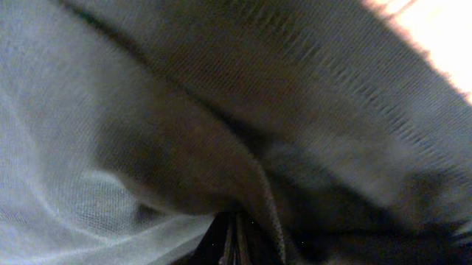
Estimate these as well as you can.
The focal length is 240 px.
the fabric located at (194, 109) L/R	left
